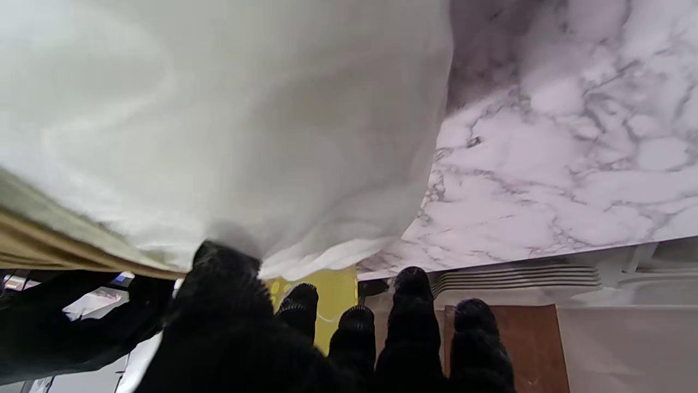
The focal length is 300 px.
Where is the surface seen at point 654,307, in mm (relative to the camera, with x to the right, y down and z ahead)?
(387, 124, 363)

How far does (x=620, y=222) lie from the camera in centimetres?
31.1

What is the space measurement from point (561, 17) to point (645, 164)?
16.5cm

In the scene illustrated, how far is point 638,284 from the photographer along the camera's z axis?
1.227 ft

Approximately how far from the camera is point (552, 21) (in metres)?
0.148

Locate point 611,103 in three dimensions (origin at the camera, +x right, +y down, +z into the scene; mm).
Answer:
(170, -66, 186)

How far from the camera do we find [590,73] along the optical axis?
6.71 inches

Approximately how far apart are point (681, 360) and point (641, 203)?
22.5cm

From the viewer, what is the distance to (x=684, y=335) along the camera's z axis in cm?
34.3

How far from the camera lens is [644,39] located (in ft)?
0.493

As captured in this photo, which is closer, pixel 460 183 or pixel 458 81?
pixel 458 81

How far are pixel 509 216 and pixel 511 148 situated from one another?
0.387ft

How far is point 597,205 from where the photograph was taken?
11.31 inches

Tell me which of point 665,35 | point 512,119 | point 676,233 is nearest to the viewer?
point 665,35

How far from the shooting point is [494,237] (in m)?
0.373

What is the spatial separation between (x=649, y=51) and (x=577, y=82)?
3.2 cm

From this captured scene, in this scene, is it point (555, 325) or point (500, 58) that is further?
point (555, 325)
